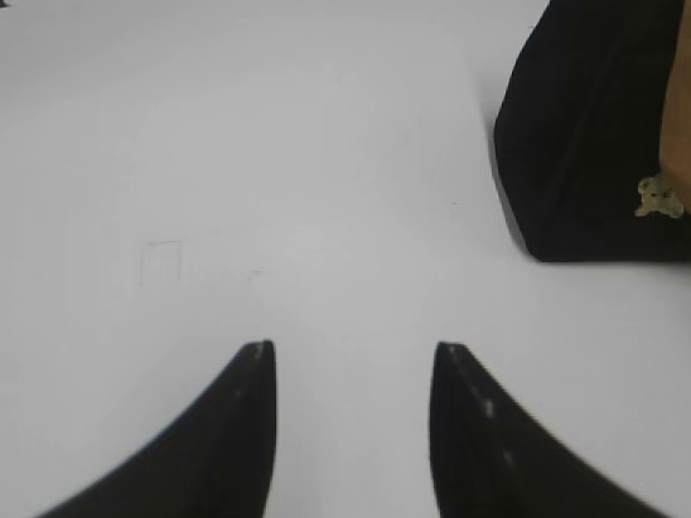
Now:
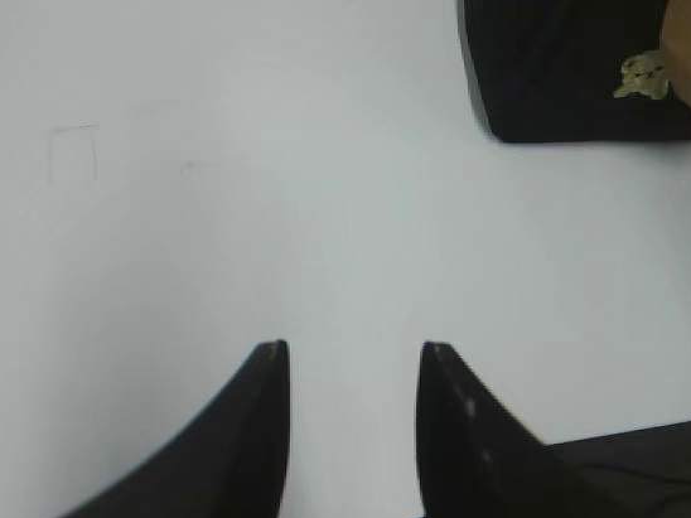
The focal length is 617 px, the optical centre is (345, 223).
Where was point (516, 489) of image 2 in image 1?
on the gripper
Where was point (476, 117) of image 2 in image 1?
[512, 240]
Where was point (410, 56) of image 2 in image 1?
[452, 190]
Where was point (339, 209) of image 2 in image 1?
[390, 313]
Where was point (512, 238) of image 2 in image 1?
[553, 344]
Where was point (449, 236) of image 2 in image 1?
[493, 340]
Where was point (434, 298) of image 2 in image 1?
hidden
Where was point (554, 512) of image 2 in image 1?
on the gripper
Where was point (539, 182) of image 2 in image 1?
[575, 295]
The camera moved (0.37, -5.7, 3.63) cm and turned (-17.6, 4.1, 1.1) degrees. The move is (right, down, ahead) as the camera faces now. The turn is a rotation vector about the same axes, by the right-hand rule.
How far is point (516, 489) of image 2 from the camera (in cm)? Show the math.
In image 1: it moves with the camera, so can't triangulate
Depth ≈ 7.2 cm
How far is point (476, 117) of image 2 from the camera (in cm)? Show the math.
In image 1: (512, 240)
Lens distortion: small
Without the rotation = (512, 240) rotated by (17.6, -4.1, -1.1) degrees = (469, 44)
Disparity in y = 44 - 117 = -73 px
Pixels from centre = 44 - 223 = -179 px
Depth = (focal length * move down - pixels from centre * move ahead) / disparity = (617 * (-5.7) - (-179) * 3.63) / (-73) = (-3516.9 - (-649.77)) / (-73) = -2867.13 / (-73) = 39.3 cm
